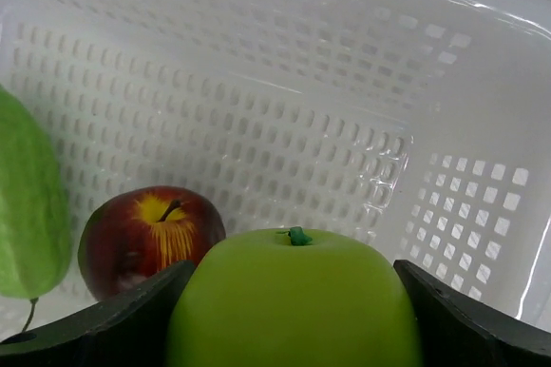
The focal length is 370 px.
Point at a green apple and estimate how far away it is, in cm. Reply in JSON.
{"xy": [294, 338], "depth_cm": 8.5}
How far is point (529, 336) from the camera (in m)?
0.079
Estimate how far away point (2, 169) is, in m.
0.201
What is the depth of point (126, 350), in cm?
9.0
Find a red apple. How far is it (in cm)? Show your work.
Pixel: (149, 237)
Edges: (79, 259), (214, 209)
Apparent size = √((214 - 79)² + (259 - 209)²) = 144 px
True size ≈ 7.1 cm
Depth = focal length × true size / apparent size = 370 × 7.1 / 144 = 18.2 cm
